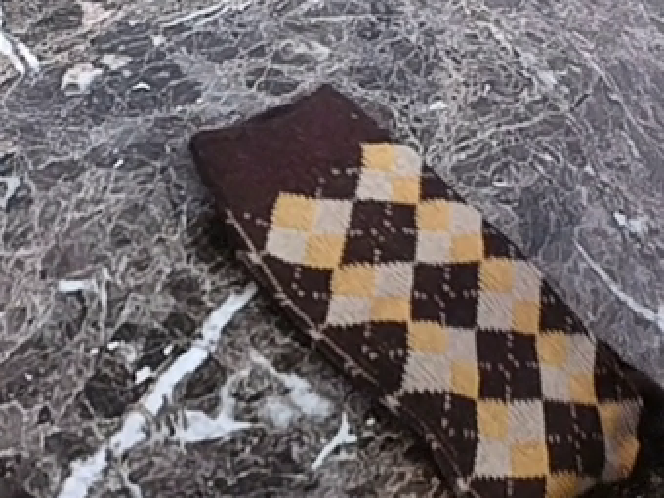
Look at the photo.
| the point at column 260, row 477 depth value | 169 millimetres. |
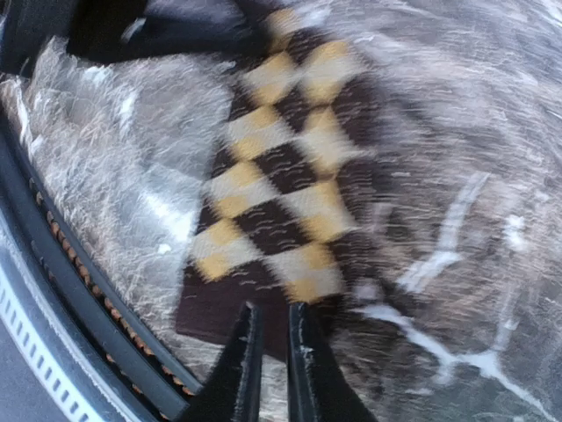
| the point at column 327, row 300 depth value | 136 millimetres. |
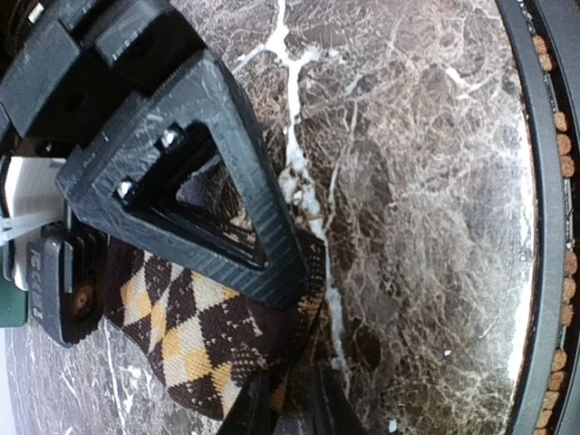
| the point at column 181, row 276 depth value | 134 millimetres. |
